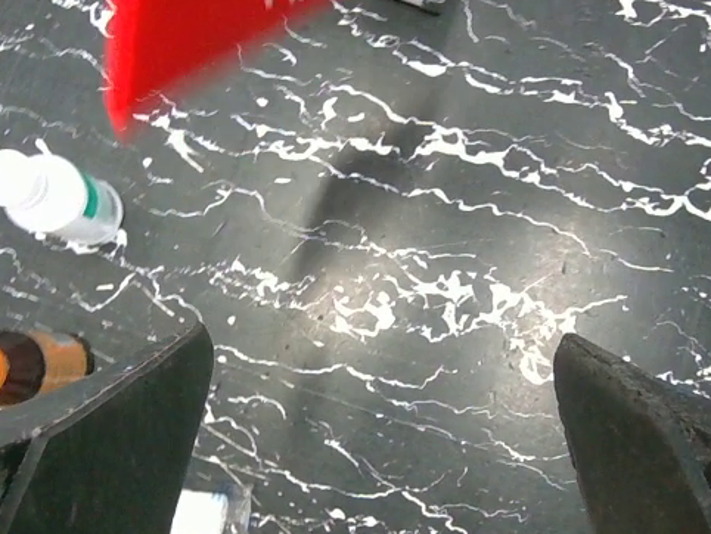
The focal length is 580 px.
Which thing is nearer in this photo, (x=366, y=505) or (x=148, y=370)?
(x=148, y=370)

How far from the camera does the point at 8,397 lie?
32.2 centimetres

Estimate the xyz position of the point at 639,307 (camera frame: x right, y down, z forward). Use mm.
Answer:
(199, 29, 395)

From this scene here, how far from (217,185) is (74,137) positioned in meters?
0.107

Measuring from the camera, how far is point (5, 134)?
0.416m

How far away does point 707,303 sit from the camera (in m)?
0.394

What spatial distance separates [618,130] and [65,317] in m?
0.410

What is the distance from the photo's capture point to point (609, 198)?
405 mm

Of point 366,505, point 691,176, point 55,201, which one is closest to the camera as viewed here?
point 55,201

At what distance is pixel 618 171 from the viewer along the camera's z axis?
40.7 centimetres

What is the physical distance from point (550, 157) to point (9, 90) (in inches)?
15.26

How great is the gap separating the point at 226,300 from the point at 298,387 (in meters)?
0.077

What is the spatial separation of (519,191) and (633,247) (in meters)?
0.090

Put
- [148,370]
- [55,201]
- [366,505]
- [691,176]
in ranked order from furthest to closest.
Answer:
[691,176] > [366,505] > [55,201] > [148,370]

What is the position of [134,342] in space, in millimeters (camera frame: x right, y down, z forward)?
(-148, 51, 396)

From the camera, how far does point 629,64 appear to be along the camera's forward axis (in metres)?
0.417

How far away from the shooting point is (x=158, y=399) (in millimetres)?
120

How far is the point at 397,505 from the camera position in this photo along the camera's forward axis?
1.249 feet

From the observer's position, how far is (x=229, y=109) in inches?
16.37

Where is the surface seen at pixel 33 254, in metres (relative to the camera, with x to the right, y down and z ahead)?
(-0.220, -0.008, 0.405)

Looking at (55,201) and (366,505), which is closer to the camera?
(55,201)

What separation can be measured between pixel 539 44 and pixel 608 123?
7.7cm

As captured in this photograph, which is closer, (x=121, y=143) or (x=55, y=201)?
(x=55, y=201)
